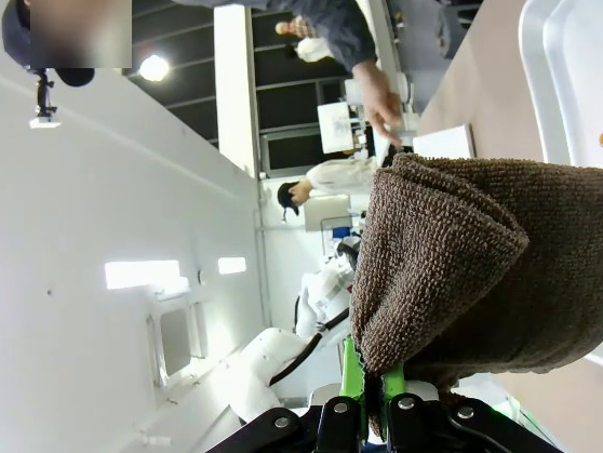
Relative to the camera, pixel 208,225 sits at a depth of 4.21 m.
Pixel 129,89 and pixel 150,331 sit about 1.89 m from each other.
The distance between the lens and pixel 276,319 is 5.93 m.
